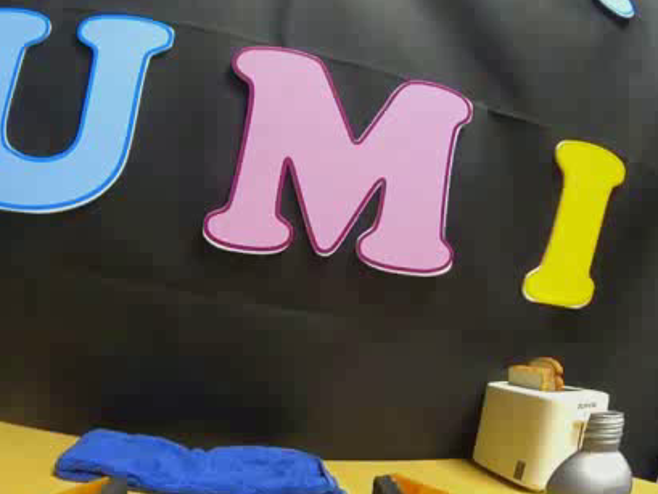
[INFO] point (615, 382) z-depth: 34.3 inches.
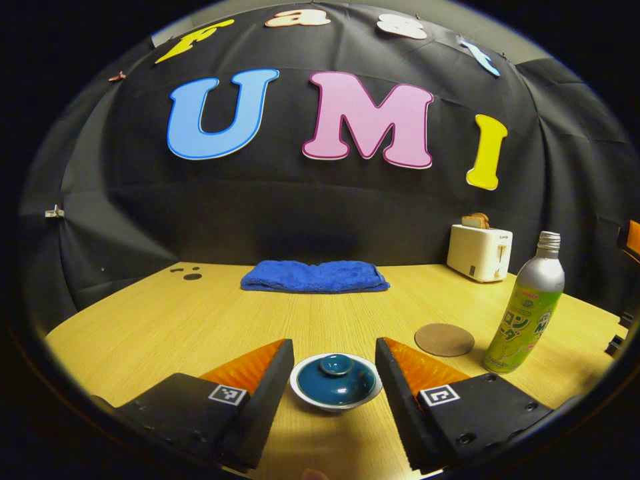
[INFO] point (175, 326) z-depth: 10.7 inches.
